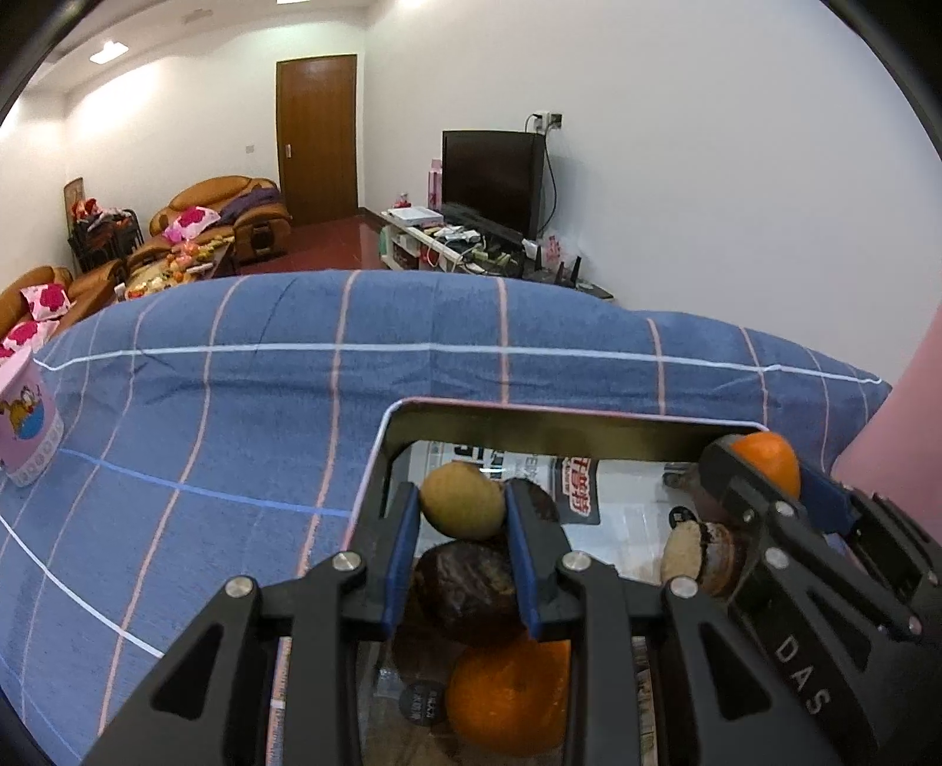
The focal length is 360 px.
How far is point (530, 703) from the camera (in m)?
0.073
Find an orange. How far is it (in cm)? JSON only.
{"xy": [507, 702], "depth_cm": 7.4}
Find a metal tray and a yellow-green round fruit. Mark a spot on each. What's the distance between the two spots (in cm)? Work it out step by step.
Metal tray: at (548, 422), depth: about 15.6 cm
Yellow-green round fruit: at (463, 501), depth: about 10.8 cm
Difference in the image plane: about 4.4 cm
Depth difference = 15.6 - 10.8 = 4.8 cm
Distance = sqrt(difference in the image plane^2 + depth difference^2) = sqrt(4.4^2 + 4.8^2) = 6.5 cm
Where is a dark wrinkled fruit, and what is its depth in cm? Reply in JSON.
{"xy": [468, 590], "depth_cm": 9.1}
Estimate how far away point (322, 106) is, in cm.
272.1
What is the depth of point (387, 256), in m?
2.265
